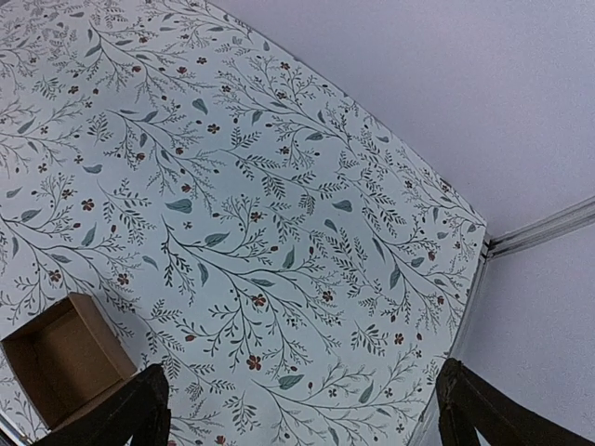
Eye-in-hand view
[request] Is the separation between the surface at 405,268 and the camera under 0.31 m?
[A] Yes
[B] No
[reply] [B] No
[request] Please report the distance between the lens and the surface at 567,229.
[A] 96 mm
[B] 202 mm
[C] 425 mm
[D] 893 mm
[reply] [C] 425 mm
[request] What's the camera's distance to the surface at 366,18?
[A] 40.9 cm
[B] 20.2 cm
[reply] [A] 40.9 cm
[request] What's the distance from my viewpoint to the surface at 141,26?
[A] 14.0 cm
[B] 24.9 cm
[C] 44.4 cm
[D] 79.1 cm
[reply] [C] 44.4 cm
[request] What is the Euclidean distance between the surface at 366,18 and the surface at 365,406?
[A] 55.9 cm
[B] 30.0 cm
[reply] [A] 55.9 cm
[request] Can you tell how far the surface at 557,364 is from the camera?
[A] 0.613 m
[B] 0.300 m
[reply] [B] 0.300 m
